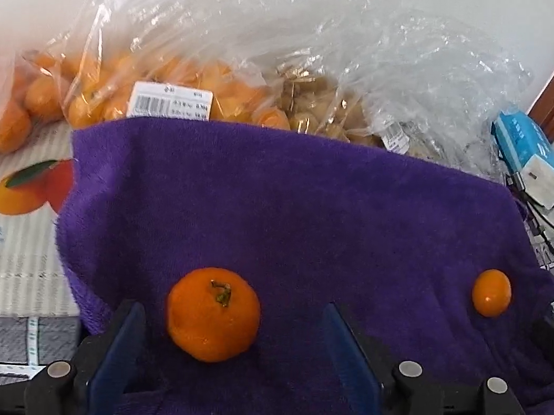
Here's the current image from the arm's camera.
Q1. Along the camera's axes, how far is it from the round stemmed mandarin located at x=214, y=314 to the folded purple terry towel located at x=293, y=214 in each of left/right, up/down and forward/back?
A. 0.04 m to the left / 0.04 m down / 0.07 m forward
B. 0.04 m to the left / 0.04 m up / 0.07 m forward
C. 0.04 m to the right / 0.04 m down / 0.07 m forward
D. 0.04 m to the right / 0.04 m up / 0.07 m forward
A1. D

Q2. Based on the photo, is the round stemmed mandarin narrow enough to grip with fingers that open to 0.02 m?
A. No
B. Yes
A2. A

